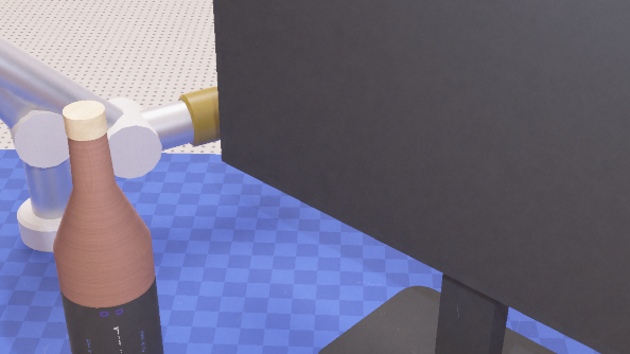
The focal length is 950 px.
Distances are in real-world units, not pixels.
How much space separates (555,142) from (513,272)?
5.04 inches

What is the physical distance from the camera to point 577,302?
738mm

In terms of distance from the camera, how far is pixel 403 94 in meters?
0.777

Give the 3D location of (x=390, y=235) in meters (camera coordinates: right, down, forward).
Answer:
(0.068, 0.053, 0.854)

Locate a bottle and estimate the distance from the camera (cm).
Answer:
(108, 290), 71.8 cm

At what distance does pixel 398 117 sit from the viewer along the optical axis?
791mm

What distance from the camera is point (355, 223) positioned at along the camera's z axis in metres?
0.880

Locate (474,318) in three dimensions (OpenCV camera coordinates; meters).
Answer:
(0.140, 0.124, 0.836)

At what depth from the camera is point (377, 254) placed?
1039 mm

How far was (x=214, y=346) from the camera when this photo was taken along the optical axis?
911mm

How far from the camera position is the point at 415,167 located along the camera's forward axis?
2.625ft

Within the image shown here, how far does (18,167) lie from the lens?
1.190 metres
